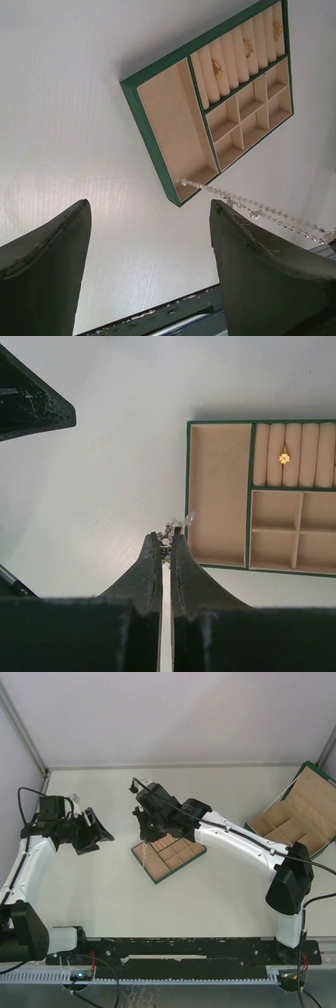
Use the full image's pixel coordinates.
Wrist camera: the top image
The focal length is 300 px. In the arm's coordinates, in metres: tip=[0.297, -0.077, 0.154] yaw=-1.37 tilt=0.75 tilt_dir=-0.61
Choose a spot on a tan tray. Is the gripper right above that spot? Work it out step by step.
Tan tray: pixel (155, 150)
Spot straight below the gripper: (56, 136)
Offset right in the image: about 0.095 m
Offset up in the image: about -0.028 m
Image right, in the arm's axes = (cos(yaw), sin(yaw)) = (cos(-1.37), sin(-1.37)) = (0.199, -0.980)
Image up, in the arm's axes = (-sin(yaw), cos(yaw)) = (0.980, 0.199)
Move = offset right * image right + offset up * image up = 0.095 * (0.199, -0.980) + (-0.028) * (0.980, 0.199) = (-0.009, -0.099) m
Goal = tip + move = (0.297, -0.077) + (-0.009, -0.099) = (0.288, -0.176) m
Distance to move = sqrt((-0.009)^2 + (-0.099)^2) = 0.099 m
Lined up (within 0.02 m)? 0.099 >= 0.02, so no
